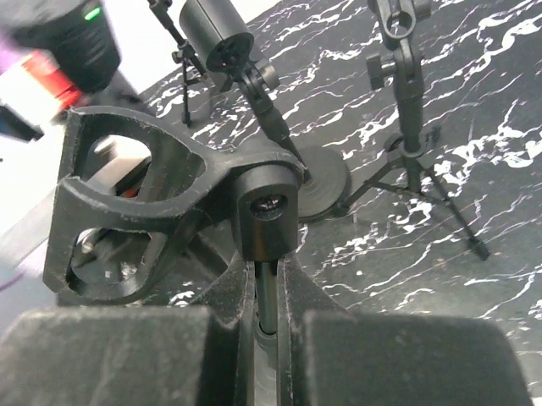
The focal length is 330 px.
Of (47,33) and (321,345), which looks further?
(47,33)

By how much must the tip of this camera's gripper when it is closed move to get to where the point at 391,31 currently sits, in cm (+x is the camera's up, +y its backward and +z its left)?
(13.5, -6.8, -8.1)

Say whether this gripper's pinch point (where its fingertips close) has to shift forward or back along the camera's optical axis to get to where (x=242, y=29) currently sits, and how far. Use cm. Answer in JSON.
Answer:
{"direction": "forward", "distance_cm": 9.3}

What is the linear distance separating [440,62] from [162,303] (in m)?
0.50

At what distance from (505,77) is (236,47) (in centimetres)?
34.7

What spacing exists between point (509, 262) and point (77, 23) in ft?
1.25

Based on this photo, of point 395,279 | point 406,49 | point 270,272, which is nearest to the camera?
point 270,272

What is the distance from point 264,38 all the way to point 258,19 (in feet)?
0.22

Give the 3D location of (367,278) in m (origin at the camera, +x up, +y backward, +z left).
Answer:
(-0.079, -0.360, -0.105)

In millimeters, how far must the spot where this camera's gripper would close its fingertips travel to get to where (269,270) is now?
41

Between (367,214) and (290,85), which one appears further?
(290,85)

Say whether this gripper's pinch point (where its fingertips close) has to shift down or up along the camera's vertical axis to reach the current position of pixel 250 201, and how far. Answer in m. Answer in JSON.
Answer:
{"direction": "up", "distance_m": 0.021}

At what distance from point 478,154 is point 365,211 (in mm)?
141

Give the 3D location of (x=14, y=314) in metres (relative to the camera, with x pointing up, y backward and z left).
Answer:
(-0.182, -0.552, 0.431)

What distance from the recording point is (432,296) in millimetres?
328

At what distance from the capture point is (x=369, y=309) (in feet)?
1.13

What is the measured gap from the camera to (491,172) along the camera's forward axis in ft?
1.18

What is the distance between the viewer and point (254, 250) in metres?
0.11

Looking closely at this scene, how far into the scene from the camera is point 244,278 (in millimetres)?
100

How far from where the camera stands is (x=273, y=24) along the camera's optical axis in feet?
2.09

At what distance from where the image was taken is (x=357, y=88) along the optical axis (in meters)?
0.48

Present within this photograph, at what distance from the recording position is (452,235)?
1.133 feet

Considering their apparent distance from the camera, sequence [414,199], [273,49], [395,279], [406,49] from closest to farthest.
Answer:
[406,49]
[395,279]
[414,199]
[273,49]

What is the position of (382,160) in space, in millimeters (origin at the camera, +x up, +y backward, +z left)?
(58, -417, -139)

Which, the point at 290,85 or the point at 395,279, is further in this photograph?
the point at 290,85

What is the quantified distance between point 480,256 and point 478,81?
0.757ft

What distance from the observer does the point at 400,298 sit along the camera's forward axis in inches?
13.35
